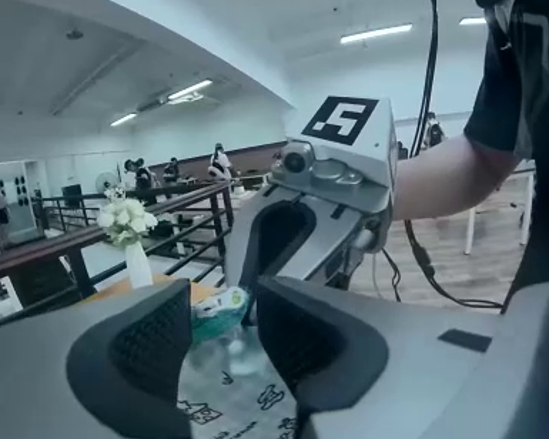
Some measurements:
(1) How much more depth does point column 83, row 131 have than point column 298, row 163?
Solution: Approximately 357.5 cm.
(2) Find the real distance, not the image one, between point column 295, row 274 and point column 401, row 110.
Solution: Looks like 507.9 cm.
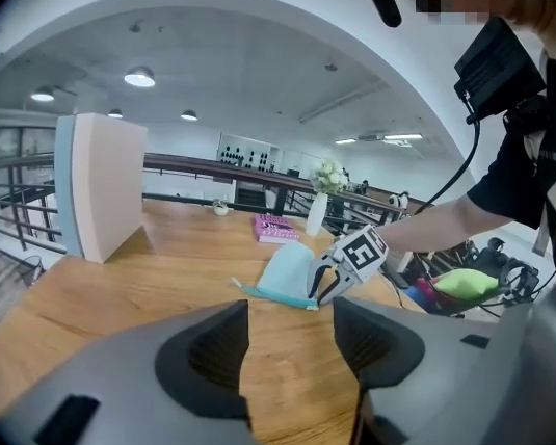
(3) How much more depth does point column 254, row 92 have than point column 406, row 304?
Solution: Approximately 357.9 cm.
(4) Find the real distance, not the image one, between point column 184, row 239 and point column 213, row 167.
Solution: Looks like 52.1 cm.
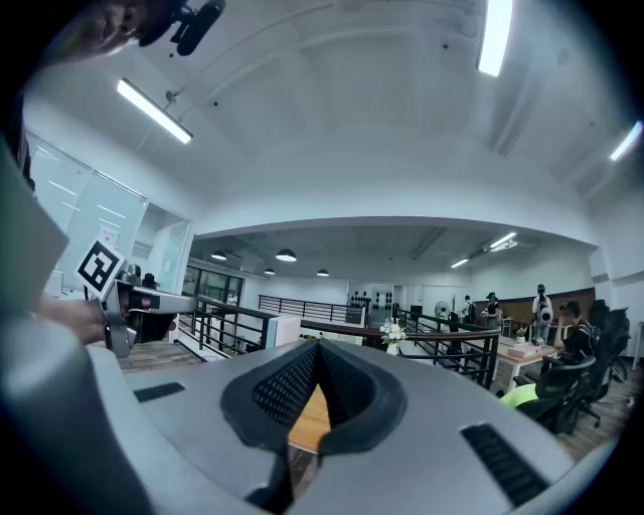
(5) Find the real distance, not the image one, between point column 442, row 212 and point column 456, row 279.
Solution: Looks like 533.7 cm.
